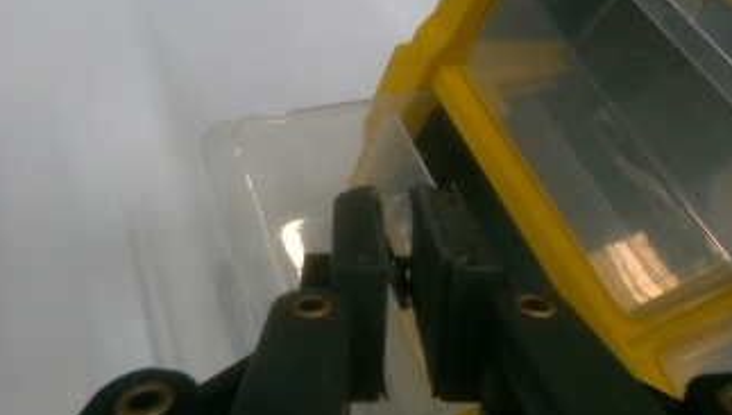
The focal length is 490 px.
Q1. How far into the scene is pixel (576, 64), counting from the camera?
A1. 168 mm

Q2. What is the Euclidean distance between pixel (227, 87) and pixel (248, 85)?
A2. 14 mm

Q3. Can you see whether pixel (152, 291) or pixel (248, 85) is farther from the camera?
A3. pixel (248, 85)

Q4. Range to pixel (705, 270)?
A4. 141 mm

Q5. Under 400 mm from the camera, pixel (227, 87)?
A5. yes

